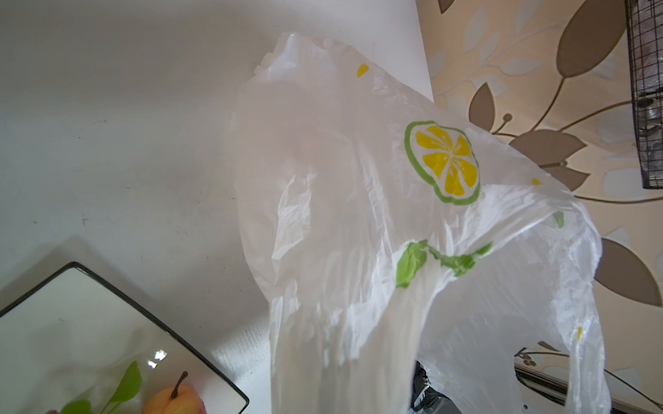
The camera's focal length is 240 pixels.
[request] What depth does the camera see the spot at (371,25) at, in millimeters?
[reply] Approximately 472 millimeters.
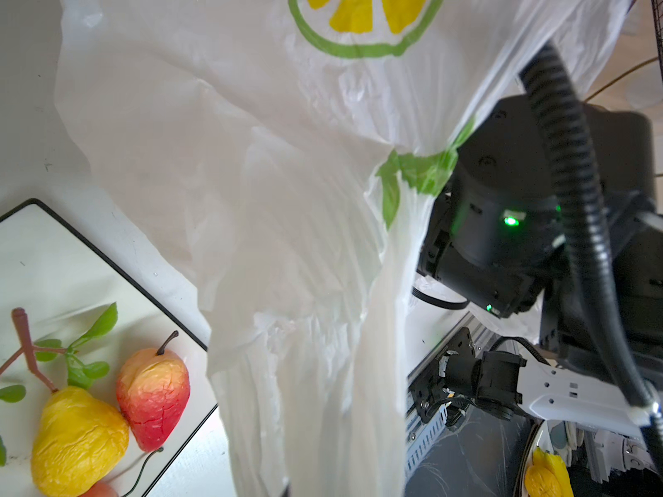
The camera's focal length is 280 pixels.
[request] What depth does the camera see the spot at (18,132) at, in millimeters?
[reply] Approximately 219 millimeters.
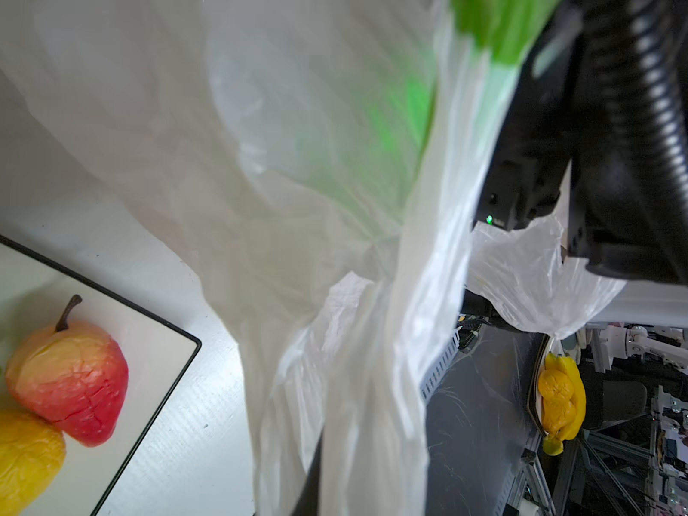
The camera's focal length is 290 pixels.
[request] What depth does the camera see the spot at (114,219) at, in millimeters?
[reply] Approximately 212 millimeters.
